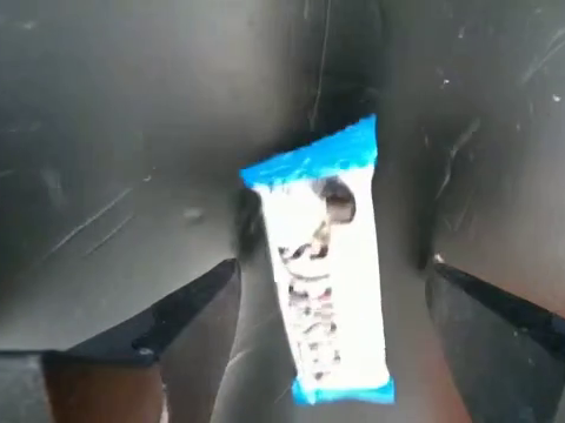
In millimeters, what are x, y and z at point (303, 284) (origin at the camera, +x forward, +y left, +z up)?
(102, -6, -20)

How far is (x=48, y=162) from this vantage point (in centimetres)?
10.4

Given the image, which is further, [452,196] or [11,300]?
[11,300]

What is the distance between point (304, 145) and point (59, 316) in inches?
3.89

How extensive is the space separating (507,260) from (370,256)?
0.136 ft

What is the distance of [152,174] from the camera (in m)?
0.10

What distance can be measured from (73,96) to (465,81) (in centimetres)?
9.6

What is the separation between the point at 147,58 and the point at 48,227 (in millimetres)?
59

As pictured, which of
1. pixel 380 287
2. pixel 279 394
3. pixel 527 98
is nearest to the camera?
pixel 527 98

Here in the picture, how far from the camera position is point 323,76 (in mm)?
90

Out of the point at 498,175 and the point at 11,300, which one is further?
the point at 11,300

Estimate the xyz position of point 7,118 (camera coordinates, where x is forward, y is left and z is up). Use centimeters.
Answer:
(10.0, 7.2, 2.4)

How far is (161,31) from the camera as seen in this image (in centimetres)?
8.9

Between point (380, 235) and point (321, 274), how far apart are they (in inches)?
0.79

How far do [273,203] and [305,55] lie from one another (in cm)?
3.6

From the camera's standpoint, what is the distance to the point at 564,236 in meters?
0.10

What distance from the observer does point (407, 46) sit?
0.09m

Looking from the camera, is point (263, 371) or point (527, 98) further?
point (263, 371)

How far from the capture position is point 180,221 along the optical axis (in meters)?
0.11

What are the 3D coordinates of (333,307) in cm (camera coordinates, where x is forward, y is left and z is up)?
(10.4, -1.4, -2.6)

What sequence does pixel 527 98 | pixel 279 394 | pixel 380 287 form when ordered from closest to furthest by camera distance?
pixel 527 98 → pixel 380 287 → pixel 279 394

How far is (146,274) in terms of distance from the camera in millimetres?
116

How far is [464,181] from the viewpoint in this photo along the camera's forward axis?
9.8cm
